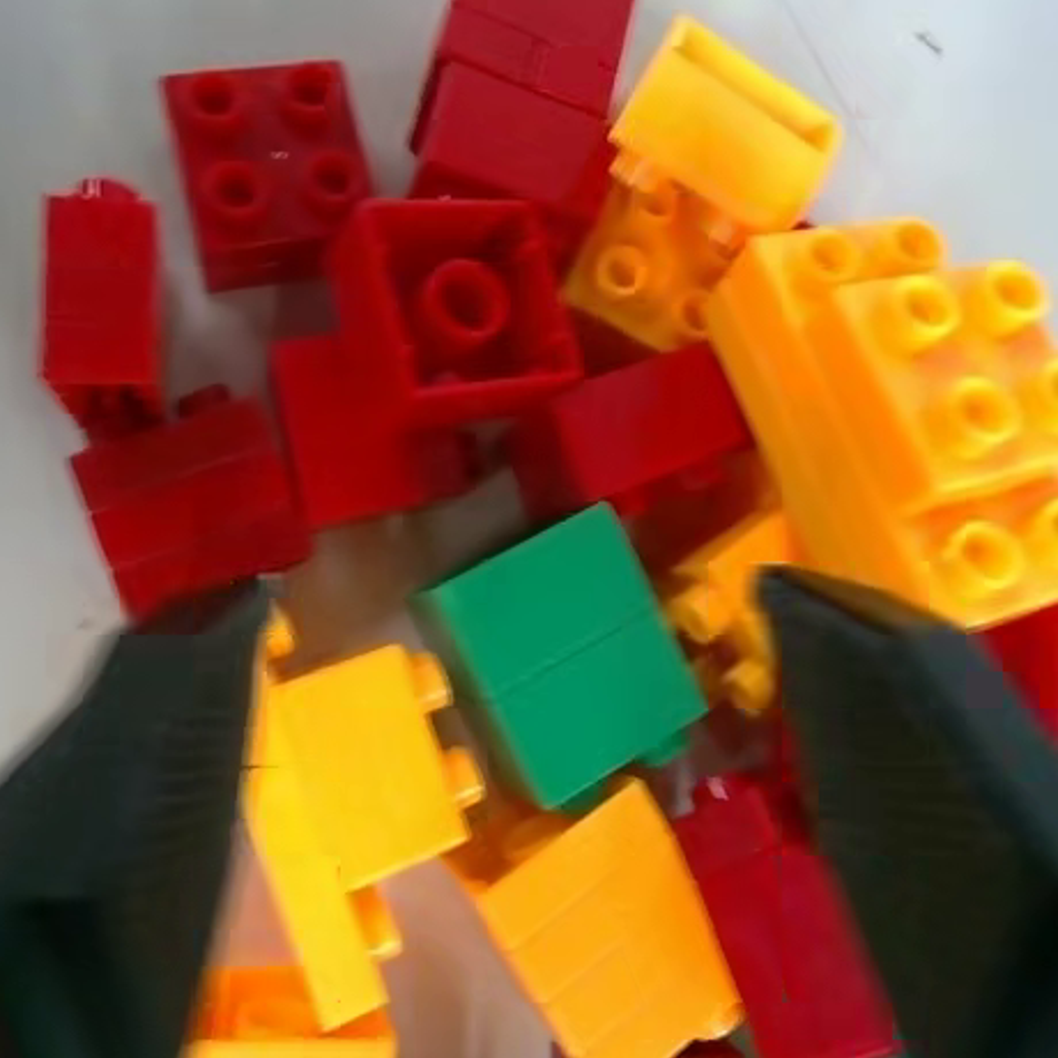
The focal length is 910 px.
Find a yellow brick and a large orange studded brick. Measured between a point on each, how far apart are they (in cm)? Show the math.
Yellow brick: at (709, 123), depth ≈ 13.5 cm
Large orange studded brick: at (587, 902), depth ≈ 12.2 cm
Difference across the image ≈ 11.3 cm
Depth difference = 13.5 - 12.2 = 1.3 cm
Distance = √(difference across the image² + depth difference²) = √(11.3² + 1.3²) = 11.4 cm
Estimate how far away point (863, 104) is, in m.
0.190
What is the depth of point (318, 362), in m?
0.137
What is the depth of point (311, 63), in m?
0.143
